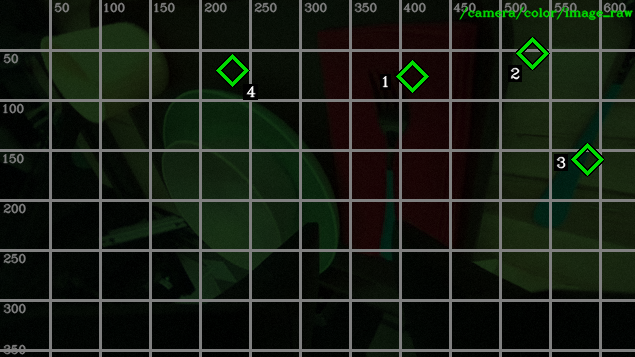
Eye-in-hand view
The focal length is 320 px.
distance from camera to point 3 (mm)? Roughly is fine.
207 millimetres
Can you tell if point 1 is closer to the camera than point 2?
No
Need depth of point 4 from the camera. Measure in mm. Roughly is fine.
327 millimetres
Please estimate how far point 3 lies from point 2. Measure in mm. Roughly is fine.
80 millimetres
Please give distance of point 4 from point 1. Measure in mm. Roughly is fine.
190 millimetres
